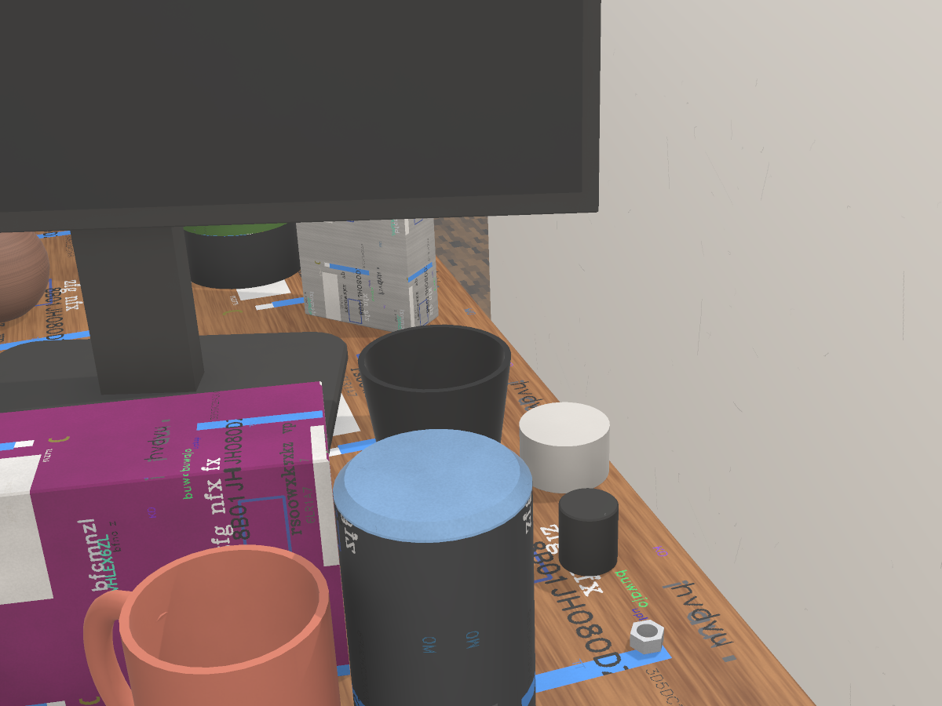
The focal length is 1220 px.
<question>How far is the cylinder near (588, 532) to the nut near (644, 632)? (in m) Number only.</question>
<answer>0.052</answer>
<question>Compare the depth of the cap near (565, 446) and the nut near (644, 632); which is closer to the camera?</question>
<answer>nut</answer>
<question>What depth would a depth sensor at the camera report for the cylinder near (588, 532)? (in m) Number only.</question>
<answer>0.540</answer>
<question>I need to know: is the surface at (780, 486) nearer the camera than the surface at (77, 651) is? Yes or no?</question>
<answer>no</answer>
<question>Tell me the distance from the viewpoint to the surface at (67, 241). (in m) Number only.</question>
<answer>0.968</answer>
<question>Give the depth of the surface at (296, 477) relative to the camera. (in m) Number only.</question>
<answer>0.453</answer>
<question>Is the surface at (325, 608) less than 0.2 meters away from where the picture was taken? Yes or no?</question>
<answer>no</answer>
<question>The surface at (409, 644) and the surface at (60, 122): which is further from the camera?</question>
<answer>surface at (60, 122)</answer>
